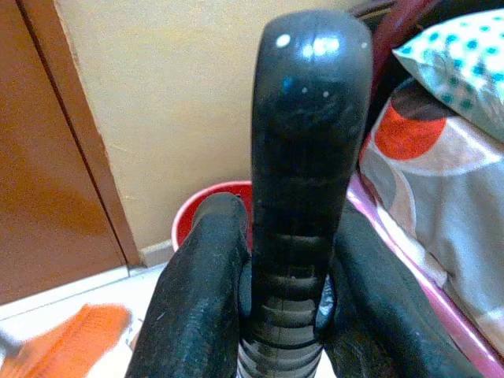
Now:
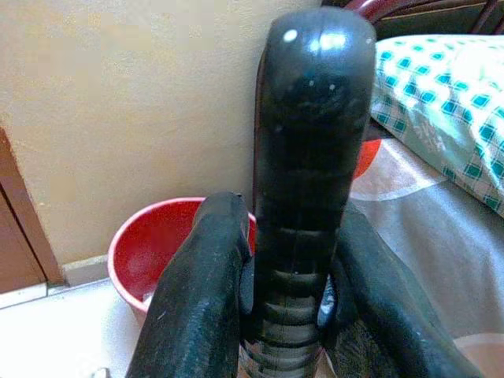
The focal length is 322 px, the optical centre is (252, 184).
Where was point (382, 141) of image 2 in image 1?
[447, 120]
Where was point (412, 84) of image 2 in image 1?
[480, 65]
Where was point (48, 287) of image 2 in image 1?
[128, 269]
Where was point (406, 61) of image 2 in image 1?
[473, 43]
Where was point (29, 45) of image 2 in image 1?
[123, 58]
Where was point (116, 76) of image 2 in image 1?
[191, 78]
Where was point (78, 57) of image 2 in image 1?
[161, 64]
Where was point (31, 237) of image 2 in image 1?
[117, 226]
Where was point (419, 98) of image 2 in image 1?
[488, 78]
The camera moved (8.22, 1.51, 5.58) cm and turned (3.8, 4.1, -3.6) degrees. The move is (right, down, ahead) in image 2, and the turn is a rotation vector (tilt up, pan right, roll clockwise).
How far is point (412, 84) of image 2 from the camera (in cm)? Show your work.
Match in image 1: (480, 65)
Lens distortion: small
With the camera's turn undone = (480, 65) rotated by (-3.8, -4.1, 3.6) degrees = (449, 106)
Disparity in x = 449 - 412 = 37 px
Pixels from centre = 449 - 252 = 197 px
Depth = (focal length * move right - pixels from centre * move ahead) / disparity = (322 * 8.22 - 197 * 5.58) / 37 = (2646.84 - 1099.26) / 37 = 1547.58 / 37 = 41.8 cm
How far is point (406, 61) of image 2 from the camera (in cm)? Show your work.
Match in image 1: (473, 43)
Lens distortion: small
With the camera's turn undone = (473, 43) rotated by (-3.8, -4.1, 3.6) degrees = (443, 86)
Disparity in x = 443 - 406 = 37 px
Pixels from centre = 443 - 252 = 191 px
Depth = (focal length * move right - pixels from centre * move ahead) / disparity = (322 * 8.22 - 191 * 5.58) / 37 = (2646.84 - 1065.78) / 37 = 1581.06 / 37 = 42.7 cm
